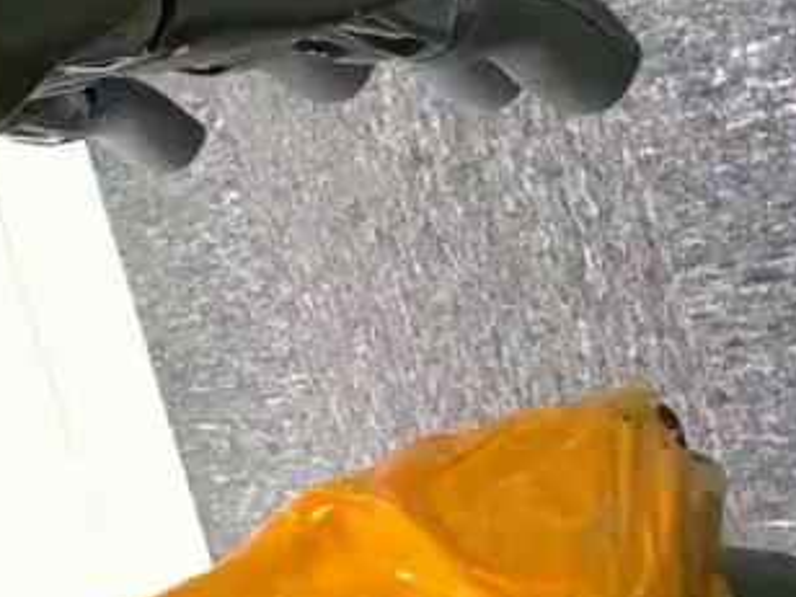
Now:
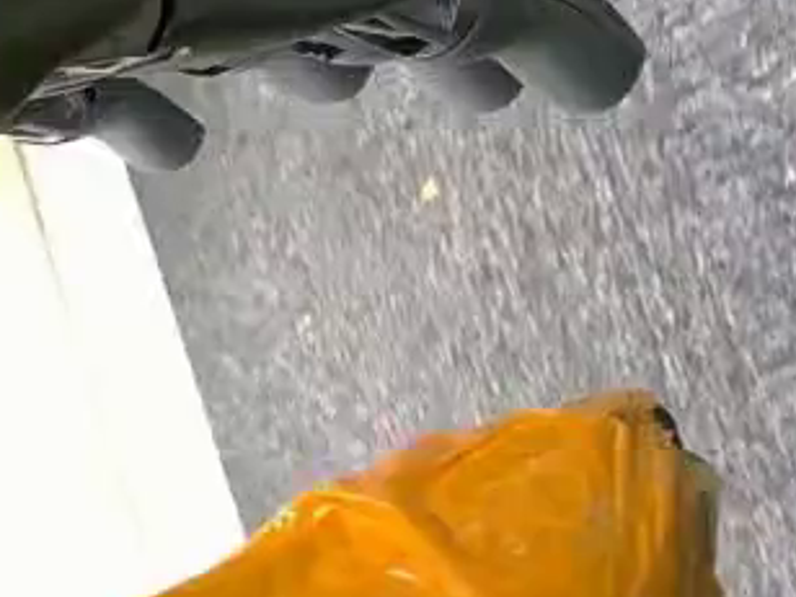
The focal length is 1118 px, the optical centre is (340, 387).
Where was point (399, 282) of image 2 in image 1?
[326, 162]
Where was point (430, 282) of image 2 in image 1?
[358, 163]
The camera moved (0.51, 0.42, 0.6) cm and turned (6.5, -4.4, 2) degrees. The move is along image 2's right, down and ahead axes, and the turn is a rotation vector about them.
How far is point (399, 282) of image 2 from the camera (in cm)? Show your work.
In image 1: (326, 162)
Lens distortion: small
Corrected for the turn = (326, 162) rotated by (-6.5, 4.4, -2) degrees = (406, 290)
Parallax in y = 290 − 282 = 8 px, too small to triangulate
Estimated depth ≈ 72.2 cm
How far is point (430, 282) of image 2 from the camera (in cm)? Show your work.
In image 1: (358, 163)
Lens distortion: small
Corrected for the turn = (358, 163) rotated by (-6.5, 4.4, -2) degrees = (438, 290)
Parallax in x = 438 − 430 = 8 px, too small to triangulate
Estimated depth ≈ 69.8 cm
